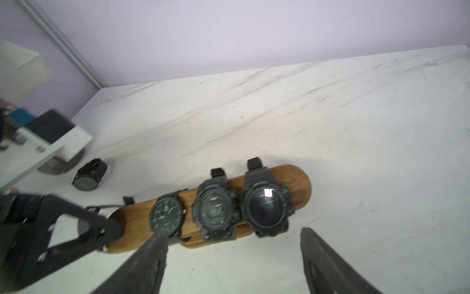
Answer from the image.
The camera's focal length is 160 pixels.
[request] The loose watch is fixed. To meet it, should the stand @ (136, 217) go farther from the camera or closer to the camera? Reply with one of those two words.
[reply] Farther
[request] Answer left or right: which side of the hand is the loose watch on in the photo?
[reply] Left
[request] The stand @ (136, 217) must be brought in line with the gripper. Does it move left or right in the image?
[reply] Right
